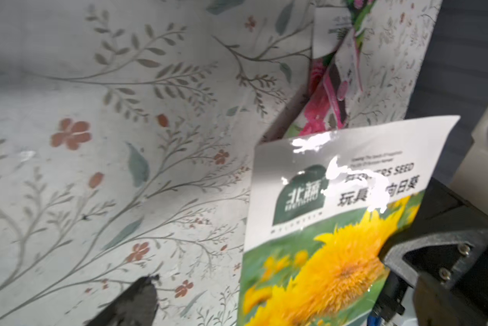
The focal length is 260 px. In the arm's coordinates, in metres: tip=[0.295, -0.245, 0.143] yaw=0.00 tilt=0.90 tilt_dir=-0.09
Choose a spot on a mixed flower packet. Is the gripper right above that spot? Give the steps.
Mixed flower packet: at (337, 185)
Going straight down, the gripper lands at: (256, 270)
Offset right in the picture: about 0.035 m
Offset up in the picture: about 0.025 m
Picture right, in the arm's axes = (cos(yaw), sin(yaw)) = (cos(0.00), sin(0.00)) = (1.000, 0.000)
Picture up, in the arm's axes = (-sin(yaw), cos(yaw)) = (0.000, 1.000)
Move = offset right * picture right + offset up * picture up = 0.035 * (1.000, 0.000) + 0.025 * (0.000, 1.000) = (0.035, 0.025) m
Target = tip + move = (0.295, -0.245) + (0.035, 0.025) = (0.330, -0.220) m
Length of the move = sqrt(0.035^2 + 0.025^2) = 0.043 m
Lined up (within 0.02 m)? 0.043 >= 0.02, so no
